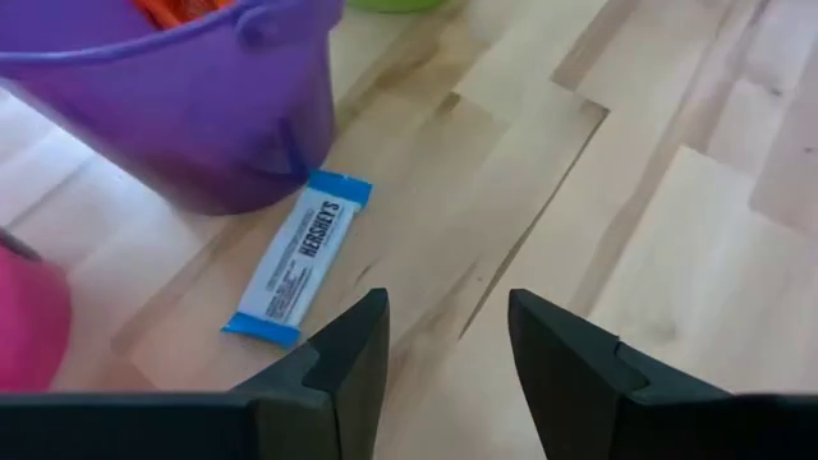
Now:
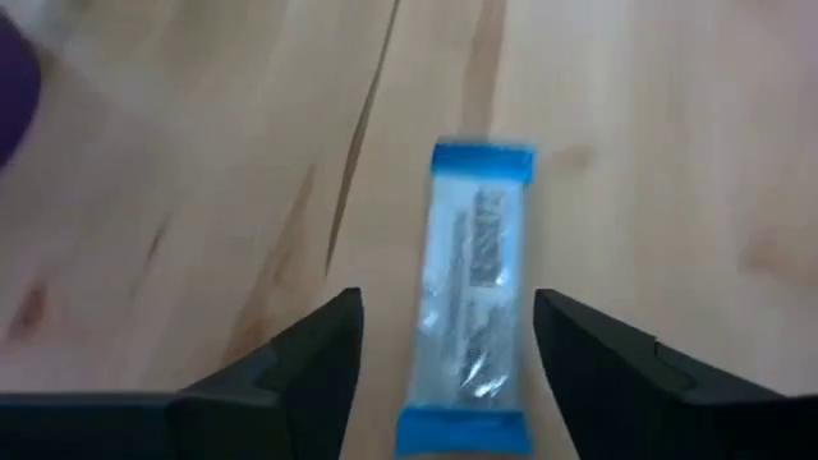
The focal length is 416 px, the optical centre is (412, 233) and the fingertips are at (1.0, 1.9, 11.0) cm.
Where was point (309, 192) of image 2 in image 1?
[467, 280]
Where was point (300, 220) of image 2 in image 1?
[456, 296]
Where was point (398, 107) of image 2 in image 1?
[543, 248]
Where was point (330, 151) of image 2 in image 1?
[489, 257]
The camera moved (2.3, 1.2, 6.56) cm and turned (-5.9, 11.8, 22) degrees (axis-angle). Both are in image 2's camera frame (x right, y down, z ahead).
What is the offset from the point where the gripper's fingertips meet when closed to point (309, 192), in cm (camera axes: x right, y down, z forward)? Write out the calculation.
Match in image 1: (467, 280)
Lens distortion: small
With the camera's turn undone = (467, 280) rotated by (5.9, -11.8, -22) degrees = (388, 230)
Shift in x = 388 - 309 = 79 px
Pixels from centre = 388 - 412 = -24 px
Depth = (focal length * move right - pixels from centre * move ahead) / shift = (416 * 2.3 - (-24) * 6.56) / 79 = (956.8 - (-157.44)) / 79 = 1114.24 / 79 = 14.1 cm
Right of the camera = (x - centre x) * depth / focal length = (309 - 412) * 14.1 / 416 = -3.5 cm
Down from the camera = (y - centre y) * depth / focal length = (192 - 233) * 14.1 / 416 = -1.4 cm
From the fingertips = (right, down, depth) - fingertips = (-3.5, -1.4, 14.1) - (1.0, 1.9, 11.0) = (-4.5, -3.3, 3.1) cm
If I closed now, would that point be between the fingertips? no
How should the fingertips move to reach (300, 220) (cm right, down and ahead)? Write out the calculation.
Match in image 1: (456, 296)
Lens distortion: small
With the camera's turn undone = (456, 296) rotated by (5.9, -11.8, -22) degrees = (384, 249)
Shift in x = 384 - 300 = 84 px
Pixels from centre = 384 - 412 = -28 px
Depth = (focal length * move right - pixels from centre * move ahead) / shift = (416 * 2.3 - (-28) * 6.56) / 84 = (956.8 - (-183.68)) / 84 = 1140.48 / 84 = 13.6 cm
Right of the camera = (x - centre x) * depth / focal length = (300 - 412) * 13.6 / 416 = -3.7 cm
Down from the camera = (y - centre y) * depth / focal length = (220 - 233) * 13.6 / 416 = -0.4 cm
From the fingertips = (right, down, depth) - fingertips = (-3.7, -0.4, 13.6) - (1.0, 1.9, 11.0) = (-4.7, -2.3, 2.6) cm
If I closed now, would that point be between the fingertips? no
